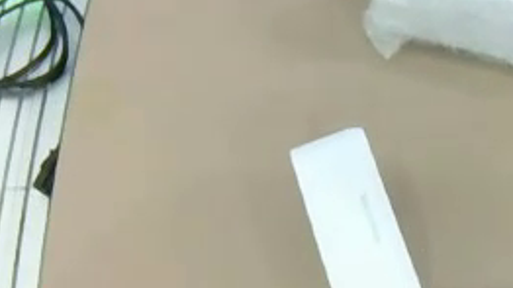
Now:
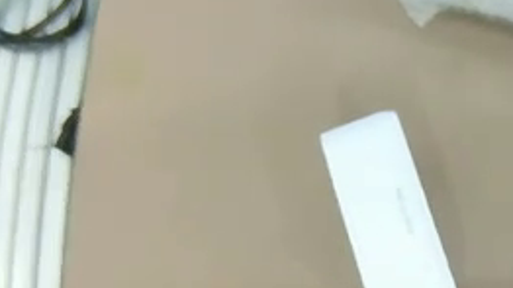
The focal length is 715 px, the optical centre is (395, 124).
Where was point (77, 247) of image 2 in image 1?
[52, 269]
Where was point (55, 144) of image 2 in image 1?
[34, 184]
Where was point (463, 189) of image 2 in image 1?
[429, 208]
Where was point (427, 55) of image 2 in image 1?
[393, 85]
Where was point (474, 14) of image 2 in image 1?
[438, 46]
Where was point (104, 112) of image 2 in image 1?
[83, 141]
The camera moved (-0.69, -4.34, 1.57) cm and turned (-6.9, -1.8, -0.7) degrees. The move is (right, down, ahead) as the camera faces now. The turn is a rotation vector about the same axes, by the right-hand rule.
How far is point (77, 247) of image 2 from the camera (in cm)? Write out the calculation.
In image 1: (52, 269)
Lens distortion: too large to triangulate
Depth by eye: about 47.1 cm
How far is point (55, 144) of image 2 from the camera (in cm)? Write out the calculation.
In image 1: (34, 184)
Lens distortion: too large to triangulate
Depth by eye: about 64.8 cm
